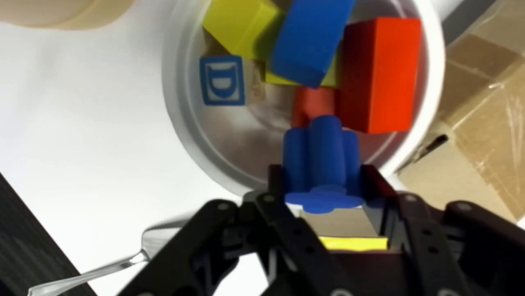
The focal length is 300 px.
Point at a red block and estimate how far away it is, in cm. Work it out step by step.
Location: (393, 76)
Endpoints: (376, 133), (383, 17)
Apparent size = √((383 - 376)² + (133 - 17)²) = 116 px
Actual size ≈ 6.0 cm
Distance from the camera = focal length × actual size / apparent size = 300 × 6.0 / 116 = 15.5 cm
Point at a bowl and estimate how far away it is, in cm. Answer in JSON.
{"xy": [186, 137], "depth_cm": 17.7}
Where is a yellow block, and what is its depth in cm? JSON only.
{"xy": [244, 27], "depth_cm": 15.8}
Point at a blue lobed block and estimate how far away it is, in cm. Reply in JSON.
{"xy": [325, 158], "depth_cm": 14.9}
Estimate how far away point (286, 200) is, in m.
0.152
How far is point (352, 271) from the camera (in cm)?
8.7
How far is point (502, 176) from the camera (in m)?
0.193
